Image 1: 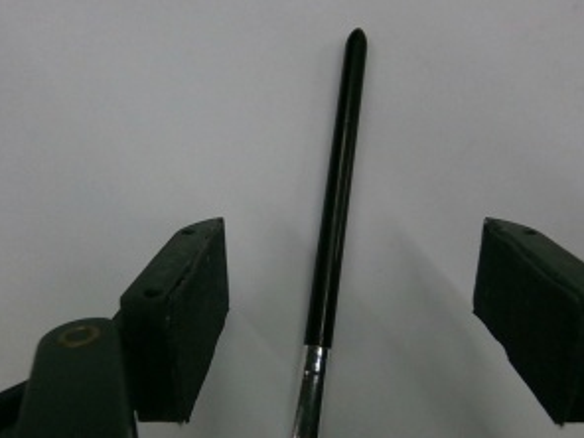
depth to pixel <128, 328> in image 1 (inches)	2.5
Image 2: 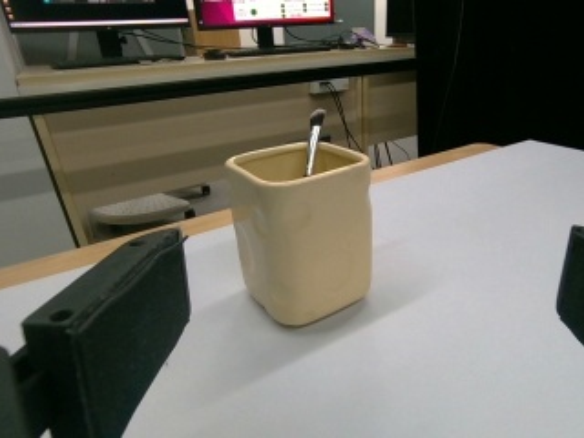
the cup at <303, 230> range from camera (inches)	9.6
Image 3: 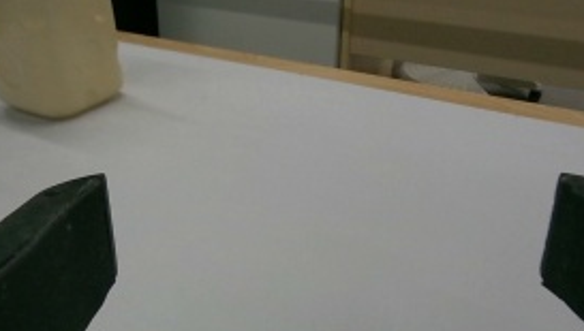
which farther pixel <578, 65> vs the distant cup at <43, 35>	pixel <578, 65>
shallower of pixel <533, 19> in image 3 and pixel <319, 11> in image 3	pixel <533, 19> in image 3
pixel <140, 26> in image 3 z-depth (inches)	59.3
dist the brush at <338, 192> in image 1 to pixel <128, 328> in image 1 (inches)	2.9
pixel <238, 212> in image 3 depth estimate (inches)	10.3
